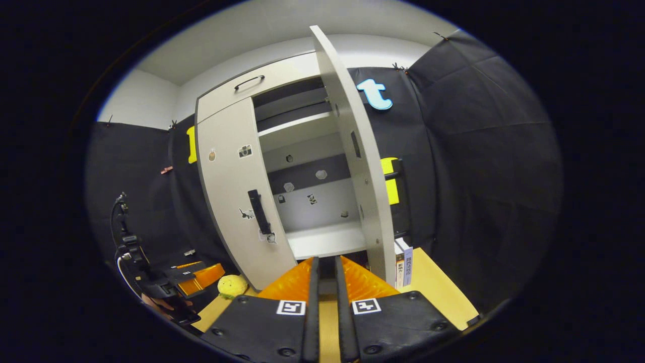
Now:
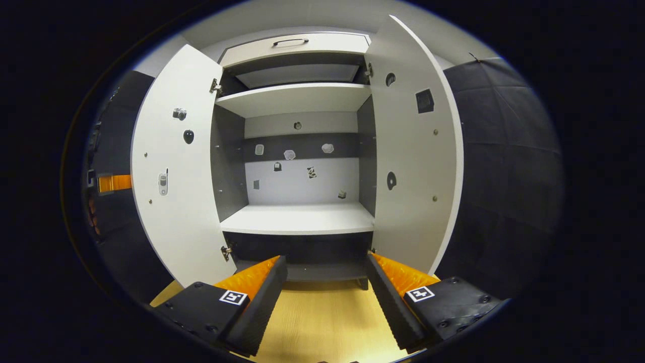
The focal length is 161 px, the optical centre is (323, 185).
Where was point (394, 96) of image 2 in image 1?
[343, 129]
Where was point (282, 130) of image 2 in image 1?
[277, 165]
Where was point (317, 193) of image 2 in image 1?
[321, 217]
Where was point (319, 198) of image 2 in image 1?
[324, 220]
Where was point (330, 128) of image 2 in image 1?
[319, 154]
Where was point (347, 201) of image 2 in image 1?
[350, 219]
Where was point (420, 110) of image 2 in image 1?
[356, 152]
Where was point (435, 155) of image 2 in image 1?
[371, 201]
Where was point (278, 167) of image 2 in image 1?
[282, 199]
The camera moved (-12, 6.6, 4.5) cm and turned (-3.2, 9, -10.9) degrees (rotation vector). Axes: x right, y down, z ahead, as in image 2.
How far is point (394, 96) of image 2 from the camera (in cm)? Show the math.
Same point in image 1: (343, 129)
Lens distortion: too large to triangulate
Depth by eye ≈ 24.8 cm
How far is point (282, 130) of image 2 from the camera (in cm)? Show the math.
Same point in image 1: (277, 165)
Lens distortion: too large to triangulate
Depth by eye ≈ 61.1 cm
